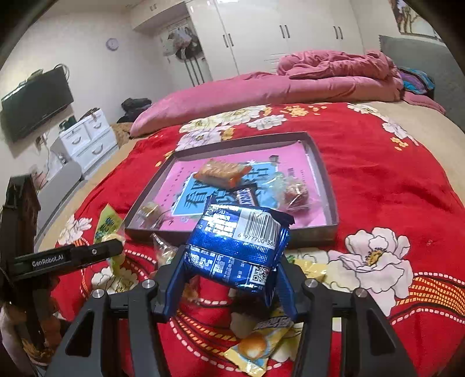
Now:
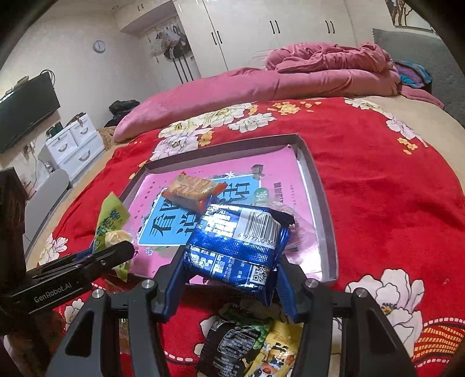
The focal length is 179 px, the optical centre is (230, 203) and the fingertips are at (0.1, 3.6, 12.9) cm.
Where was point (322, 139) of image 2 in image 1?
[327, 137]
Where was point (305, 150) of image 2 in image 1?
[312, 145]
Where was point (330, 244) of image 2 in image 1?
[332, 207]
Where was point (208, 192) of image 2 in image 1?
[238, 172]
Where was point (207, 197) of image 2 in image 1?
[237, 175]
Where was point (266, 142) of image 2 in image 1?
[280, 138]
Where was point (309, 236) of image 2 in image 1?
[316, 203]
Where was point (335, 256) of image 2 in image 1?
[336, 216]
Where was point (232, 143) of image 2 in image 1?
[251, 138]
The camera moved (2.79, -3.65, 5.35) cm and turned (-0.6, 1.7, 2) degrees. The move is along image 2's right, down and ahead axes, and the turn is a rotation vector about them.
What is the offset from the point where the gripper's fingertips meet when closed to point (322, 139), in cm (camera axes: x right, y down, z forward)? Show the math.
Same point in image 1: (327, 137)
Lens distortion: too large to triangulate
Depth ≈ 25.2 cm
Right of the camera ≈ 15.1 cm
Down from the camera ≈ -10.4 cm
Offset = (right, down, depth) - fingertips = (15.1, -10.4, 25.2) - (0.1, 3.6, 12.9) = (15.0, -14.0, 12.3) cm
Is that point where the fingertips would close? no
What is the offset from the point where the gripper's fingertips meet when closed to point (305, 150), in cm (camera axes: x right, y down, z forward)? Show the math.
Same point in image 1: (312, 145)
Lens distortion: too large to triangulate
Depth ≈ 22.2 cm
Right of the camera ≈ 10.2 cm
Down from the camera ≈ -7.2 cm
Offset = (right, down, depth) - fingertips = (10.2, -7.2, 22.2) - (0.1, 3.6, 12.9) = (10.1, -10.8, 9.3) cm
Is that point where the fingertips would close? no
